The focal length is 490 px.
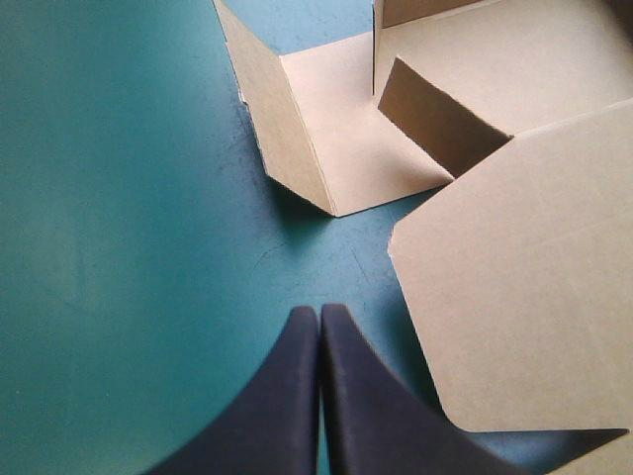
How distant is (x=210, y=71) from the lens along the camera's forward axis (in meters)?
0.461

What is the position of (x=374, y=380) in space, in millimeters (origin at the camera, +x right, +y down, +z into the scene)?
(10, 28, 82)

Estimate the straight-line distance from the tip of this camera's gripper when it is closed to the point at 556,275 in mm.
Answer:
159

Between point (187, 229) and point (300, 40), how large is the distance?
21.5cm

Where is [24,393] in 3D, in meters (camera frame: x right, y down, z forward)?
(-0.201, 0.126, 0.344)

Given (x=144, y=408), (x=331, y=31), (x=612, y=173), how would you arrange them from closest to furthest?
(x=612, y=173) → (x=144, y=408) → (x=331, y=31)

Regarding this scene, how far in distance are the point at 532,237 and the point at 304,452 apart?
0.672ft

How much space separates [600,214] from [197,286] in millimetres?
267

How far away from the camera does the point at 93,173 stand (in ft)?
1.378

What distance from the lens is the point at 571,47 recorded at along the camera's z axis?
16.99 inches

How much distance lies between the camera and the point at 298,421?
7.1 centimetres

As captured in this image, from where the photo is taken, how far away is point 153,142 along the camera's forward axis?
429 mm

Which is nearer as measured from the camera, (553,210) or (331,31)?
(553,210)

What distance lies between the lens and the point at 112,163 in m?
0.423

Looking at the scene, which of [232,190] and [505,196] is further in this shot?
[232,190]

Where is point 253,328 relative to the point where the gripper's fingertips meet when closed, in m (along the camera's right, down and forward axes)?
(-0.044, 0.051, 0.232)

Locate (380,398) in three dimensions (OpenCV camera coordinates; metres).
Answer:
(0.011, 0.029, 0.077)

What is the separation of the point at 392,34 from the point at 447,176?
15.2 centimetres

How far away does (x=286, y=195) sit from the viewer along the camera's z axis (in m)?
0.398

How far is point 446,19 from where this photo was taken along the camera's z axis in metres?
0.454

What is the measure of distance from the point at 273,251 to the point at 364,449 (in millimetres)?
316

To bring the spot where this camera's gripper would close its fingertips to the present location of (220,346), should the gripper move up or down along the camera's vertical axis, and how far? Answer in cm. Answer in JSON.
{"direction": "down", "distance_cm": 6.3}

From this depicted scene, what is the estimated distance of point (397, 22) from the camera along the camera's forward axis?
453 millimetres

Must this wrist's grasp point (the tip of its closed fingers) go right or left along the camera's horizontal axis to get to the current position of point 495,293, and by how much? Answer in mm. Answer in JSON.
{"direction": "right", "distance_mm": 91}

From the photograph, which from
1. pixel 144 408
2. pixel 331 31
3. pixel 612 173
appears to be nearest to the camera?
pixel 612 173

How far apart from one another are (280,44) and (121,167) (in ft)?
0.617

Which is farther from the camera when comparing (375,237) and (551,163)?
(375,237)
